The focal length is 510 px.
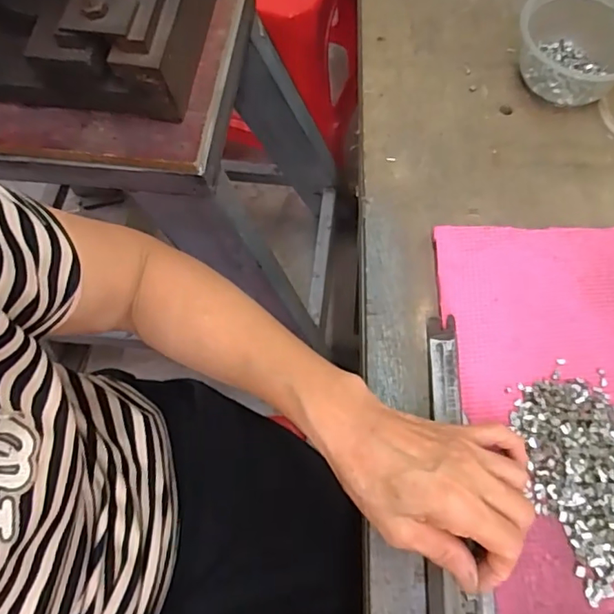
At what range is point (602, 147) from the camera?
1.455ft

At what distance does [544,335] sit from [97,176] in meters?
0.461

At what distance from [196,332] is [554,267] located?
0.921ft

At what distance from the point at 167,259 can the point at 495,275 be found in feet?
0.829

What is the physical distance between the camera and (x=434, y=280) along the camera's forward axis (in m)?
0.415

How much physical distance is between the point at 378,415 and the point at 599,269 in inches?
9.00

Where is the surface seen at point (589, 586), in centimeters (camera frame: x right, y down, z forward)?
(18.0, 17.6, 32.7)

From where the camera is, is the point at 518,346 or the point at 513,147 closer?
the point at 518,346

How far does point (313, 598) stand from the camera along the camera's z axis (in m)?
0.517

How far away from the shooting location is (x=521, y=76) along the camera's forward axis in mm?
464

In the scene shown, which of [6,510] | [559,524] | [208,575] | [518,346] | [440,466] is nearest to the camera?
[6,510]

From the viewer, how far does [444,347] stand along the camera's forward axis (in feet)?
1.253

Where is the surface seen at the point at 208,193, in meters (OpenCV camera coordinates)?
(-0.106, -0.125, 0.563)

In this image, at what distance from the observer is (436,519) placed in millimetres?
291

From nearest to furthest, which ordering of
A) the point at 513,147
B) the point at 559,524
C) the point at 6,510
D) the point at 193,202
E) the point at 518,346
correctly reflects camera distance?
the point at 6,510 < the point at 559,524 < the point at 518,346 < the point at 513,147 < the point at 193,202

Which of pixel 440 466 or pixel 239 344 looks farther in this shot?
pixel 239 344

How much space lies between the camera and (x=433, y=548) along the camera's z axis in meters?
0.310

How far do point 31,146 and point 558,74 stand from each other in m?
0.512

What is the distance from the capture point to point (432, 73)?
0.485m

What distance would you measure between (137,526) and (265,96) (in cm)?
63.0

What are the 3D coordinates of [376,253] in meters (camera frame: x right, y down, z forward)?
(0.059, -0.046, 0.427)

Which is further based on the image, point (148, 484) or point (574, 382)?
point (148, 484)

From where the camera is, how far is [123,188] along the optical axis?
57.3cm
